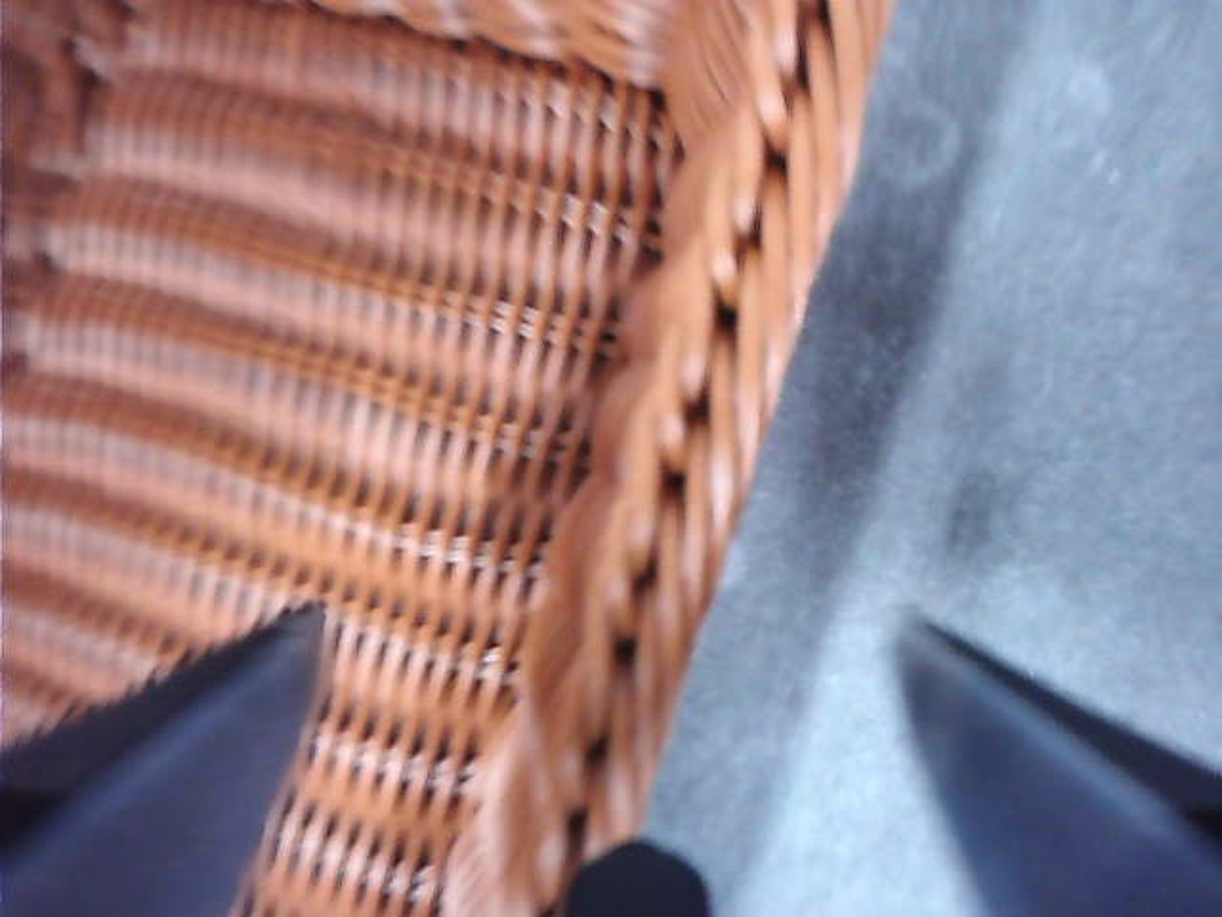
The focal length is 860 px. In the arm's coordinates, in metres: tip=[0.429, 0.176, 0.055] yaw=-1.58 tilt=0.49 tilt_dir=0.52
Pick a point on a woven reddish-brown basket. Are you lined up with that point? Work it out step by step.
Woven reddish-brown basket: at (405, 304)
Where the gripper would land: (625, 621)
Offset right in the picture ≈ -0.055 m
Offset up in the picture ≈ 0.059 m
Picture right, in the arm's axes = (cos(yaw), sin(yaw)) = (cos(-1.58), sin(-1.58)) = (-0.009, -1.000)
Picture up, in the arm's axes = (-sin(yaw), cos(yaw)) = (1.000, -0.009)
Move = offset right * picture right + offset up * picture up = -0.055 * (-0.009, -1.000) + 0.059 * (1.000, -0.009) = (0.059, 0.054) m
New position = tip + move = (0.429, 0.176) + (0.059, 0.054) = (0.488, 0.230) m
Distance to move = sqrt(0.059^2 + 0.054^2) = 0.080 m
Lined up (within 0.02 m)? 0.080 >= 0.02, so no
